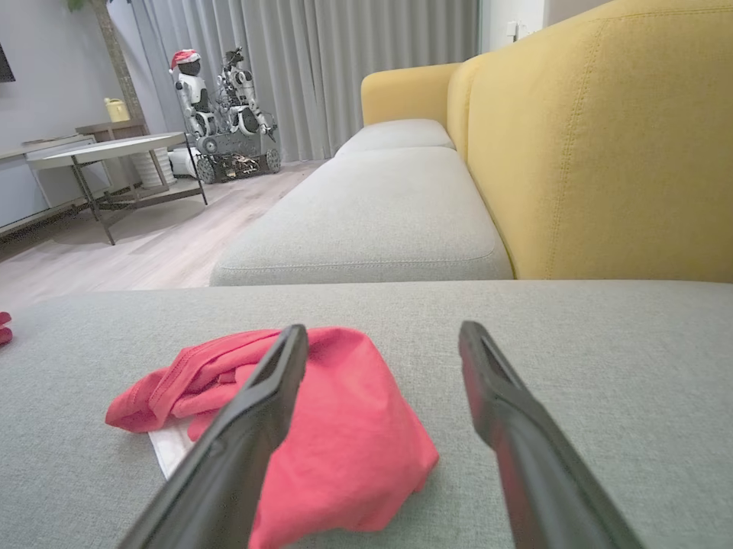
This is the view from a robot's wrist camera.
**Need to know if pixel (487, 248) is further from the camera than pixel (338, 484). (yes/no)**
yes

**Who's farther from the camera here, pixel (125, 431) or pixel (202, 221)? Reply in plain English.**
Of the two, pixel (125, 431) and pixel (202, 221), the farther is pixel (202, 221).

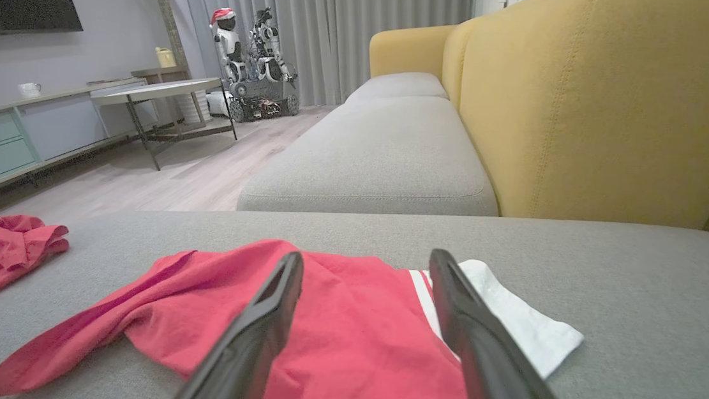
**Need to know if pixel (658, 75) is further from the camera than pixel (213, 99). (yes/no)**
no

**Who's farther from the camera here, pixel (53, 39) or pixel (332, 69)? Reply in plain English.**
Of the two, pixel (53, 39) and pixel (332, 69), the farther is pixel (332, 69).

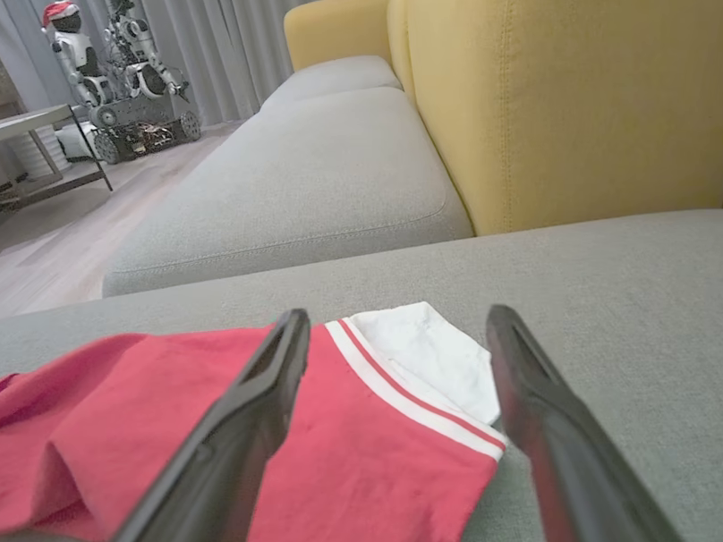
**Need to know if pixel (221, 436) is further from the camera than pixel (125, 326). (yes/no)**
no

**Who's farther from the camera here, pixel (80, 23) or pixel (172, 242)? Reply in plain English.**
Of the two, pixel (80, 23) and pixel (172, 242), the farther is pixel (80, 23).

